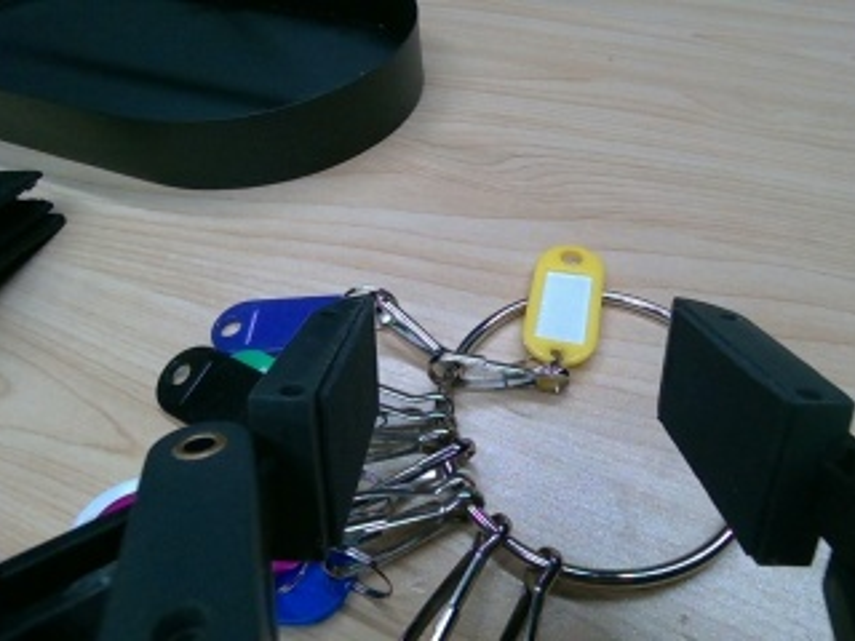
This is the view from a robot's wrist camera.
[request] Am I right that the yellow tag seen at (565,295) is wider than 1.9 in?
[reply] no
